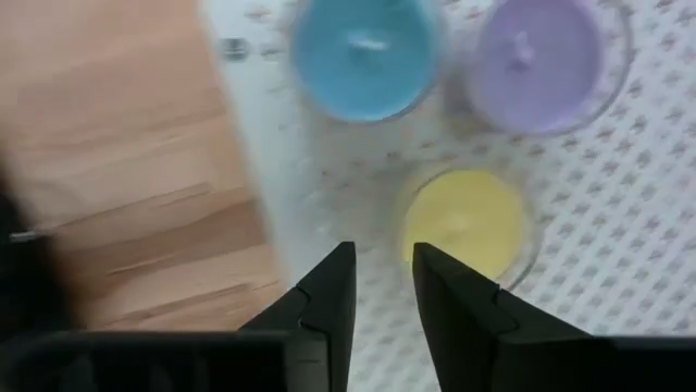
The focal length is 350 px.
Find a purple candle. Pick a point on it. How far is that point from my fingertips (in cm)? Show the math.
Where the fingertips would meet: at (383, 260), depth ≈ 11.0 cm
Purple candle: at (533, 76), depth ≈ 12.1 cm
Ahead = object depth − fingertip depth = 12.1 − 11.0 = 1.1 cm
Right of the fingertips ≈ 5.3 cm
Down from the fingertips ≈ -6.1 cm
Total distance = √(ahead² + right² + down²) = √(1.1² + 5.3² + (-6.1)²) = 8.2 cm
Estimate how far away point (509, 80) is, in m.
0.121
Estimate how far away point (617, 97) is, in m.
0.157
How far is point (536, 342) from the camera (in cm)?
4.6
